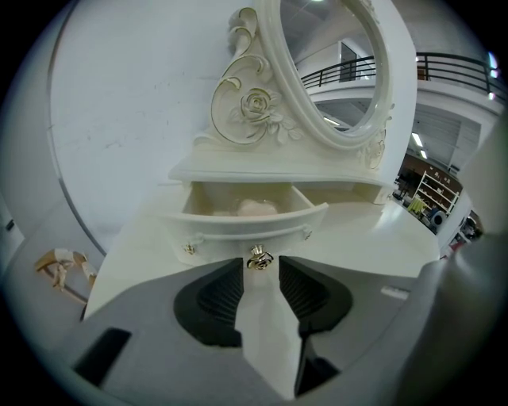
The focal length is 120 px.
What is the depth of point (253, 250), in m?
0.104
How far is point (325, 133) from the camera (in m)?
0.256
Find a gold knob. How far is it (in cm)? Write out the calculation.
Position in the image: (259, 258)
Endpoints: (248, 268), (265, 251)
Apparent size = sqrt((265 - 248)^2 + (268 - 251)^2) = 24 px
True size ≈ 2.2 cm
Distance from the camera = focal length * true size / apparent size = 120 * 2.2 / 24 = 11.0 cm
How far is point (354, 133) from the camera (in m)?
0.293
